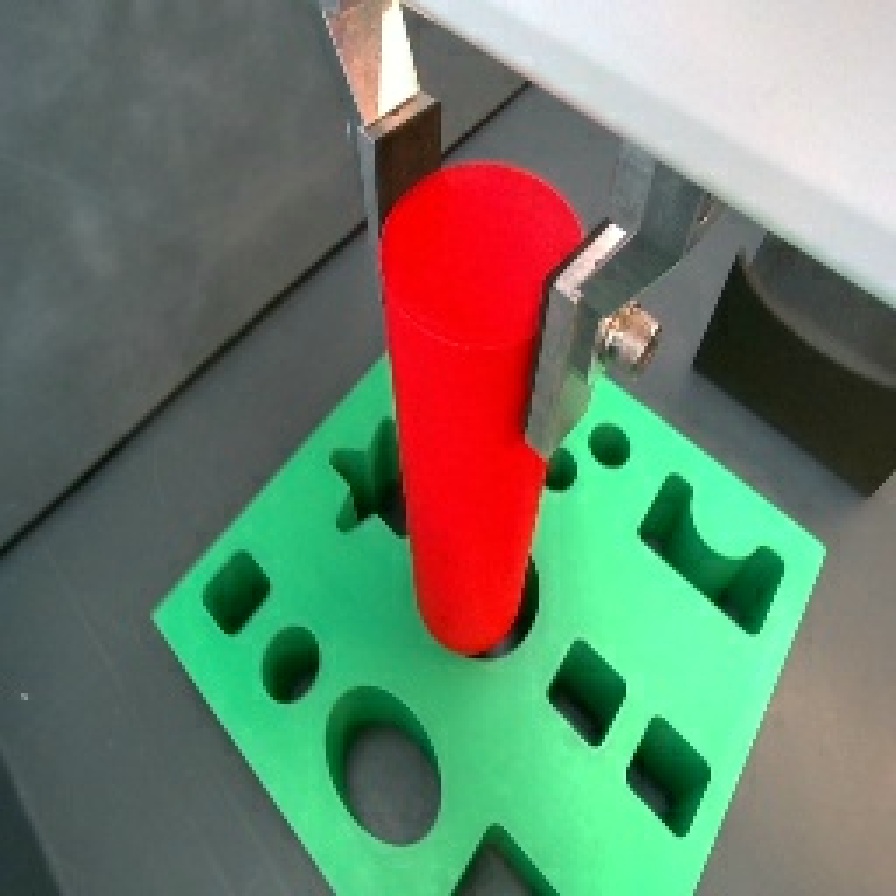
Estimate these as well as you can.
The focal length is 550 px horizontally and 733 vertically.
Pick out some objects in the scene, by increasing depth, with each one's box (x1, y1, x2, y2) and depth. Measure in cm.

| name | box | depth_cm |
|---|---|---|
| green shape sorting board | [158, 364, 822, 896] | 22.8 |
| black curved block | [693, 242, 896, 494] | 31.9 |

